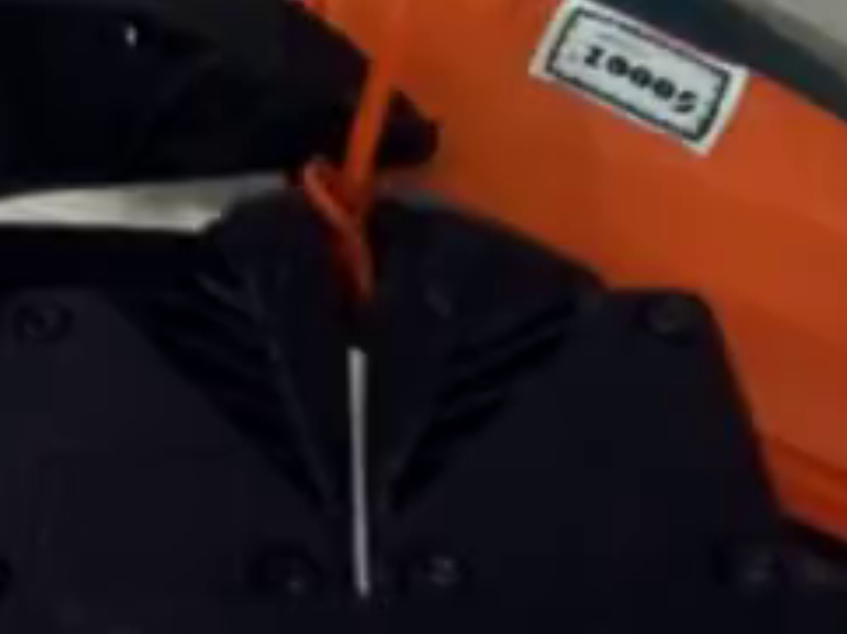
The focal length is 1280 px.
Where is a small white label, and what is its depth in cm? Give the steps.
Pixel: (607, 57)
Edges: (549, 32), (730, 115)
Span in pixels = sqrt((730 - 549)^2 + (115 - 32)^2) = 199 px
Real span: about 3.7 cm
Distance = focal length * real span / span in pixels = 1280 * 3.7 / 199 = 23.8 cm
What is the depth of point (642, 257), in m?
0.226
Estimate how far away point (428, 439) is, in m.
0.131
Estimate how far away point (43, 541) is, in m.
0.115
